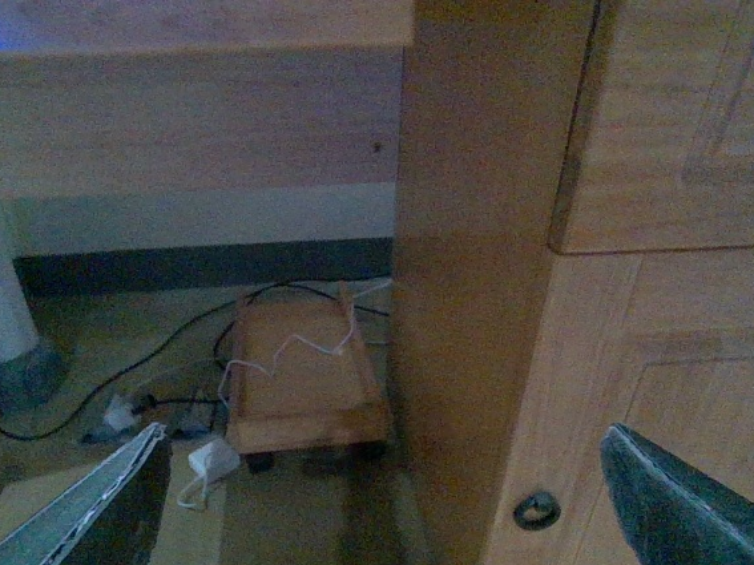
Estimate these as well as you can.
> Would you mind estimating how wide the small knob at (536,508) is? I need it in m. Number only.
0.040
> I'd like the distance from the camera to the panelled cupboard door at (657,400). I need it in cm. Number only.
41.4
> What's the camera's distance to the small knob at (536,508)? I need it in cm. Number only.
46.9
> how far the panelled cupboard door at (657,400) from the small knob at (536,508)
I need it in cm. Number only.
13.9
